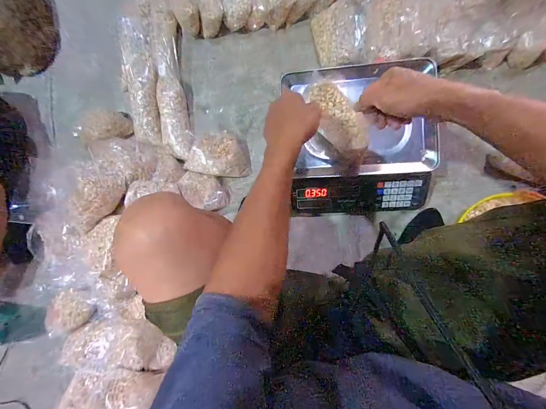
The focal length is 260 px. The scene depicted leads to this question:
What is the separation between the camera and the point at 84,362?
2.217 feet

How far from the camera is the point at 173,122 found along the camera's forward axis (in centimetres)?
70.6

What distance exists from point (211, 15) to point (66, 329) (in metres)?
0.94

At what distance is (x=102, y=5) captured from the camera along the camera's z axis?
2.780 feet

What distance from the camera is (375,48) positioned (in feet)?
1.97

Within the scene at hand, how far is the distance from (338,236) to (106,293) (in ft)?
2.06

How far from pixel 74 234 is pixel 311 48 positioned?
779 millimetres

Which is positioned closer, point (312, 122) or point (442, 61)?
point (312, 122)

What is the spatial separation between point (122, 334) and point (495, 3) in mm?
1138

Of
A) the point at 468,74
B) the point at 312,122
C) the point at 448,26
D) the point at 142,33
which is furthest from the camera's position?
the point at 142,33

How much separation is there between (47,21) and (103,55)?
0.17 meters

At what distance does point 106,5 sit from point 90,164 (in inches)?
23.90

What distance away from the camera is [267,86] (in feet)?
2.39

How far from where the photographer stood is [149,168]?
2.214 ft

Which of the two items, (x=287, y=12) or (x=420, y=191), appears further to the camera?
(x=287, y=12)

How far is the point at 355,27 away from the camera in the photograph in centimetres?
60.1

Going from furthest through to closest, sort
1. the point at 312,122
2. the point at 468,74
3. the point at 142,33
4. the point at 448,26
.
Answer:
the point at 142,33 > the point at 468,74 > the point at 448,26 > the point at 312,122

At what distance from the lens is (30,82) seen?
31.71 inches

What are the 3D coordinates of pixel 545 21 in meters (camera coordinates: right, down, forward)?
(0.581, -0.390, 0.546)

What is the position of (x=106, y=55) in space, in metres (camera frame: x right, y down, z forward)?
(-0.550, -0.493, 0.844)

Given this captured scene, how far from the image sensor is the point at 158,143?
72.6 cm

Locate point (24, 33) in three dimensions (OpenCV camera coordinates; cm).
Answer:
(-76.3, -52.7, 78.7)

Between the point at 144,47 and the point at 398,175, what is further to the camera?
the point at 144,47
